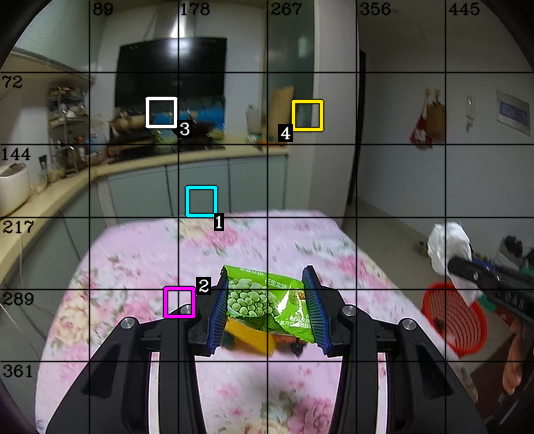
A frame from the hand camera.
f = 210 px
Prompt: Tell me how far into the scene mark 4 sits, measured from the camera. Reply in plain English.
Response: From the lens, mark 4 is about 100.8 cm away.

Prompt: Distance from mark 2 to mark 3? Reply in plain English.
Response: As the crow flies, mark 3 to mark 2 is 152.7 cm.

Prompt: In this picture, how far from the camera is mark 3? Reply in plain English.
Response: Mark 3 lies at roughly 126.9 cm from the camera.

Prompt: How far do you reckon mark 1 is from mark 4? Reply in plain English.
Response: From mark 1 to mark 4 it is 78.6 cm.

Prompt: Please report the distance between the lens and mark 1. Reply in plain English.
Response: Relative to the camera, mark 1 sits at a depth of 117.7 cm.

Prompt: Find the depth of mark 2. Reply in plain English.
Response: The distance between the lens and mark 2 is 29.3 cm.

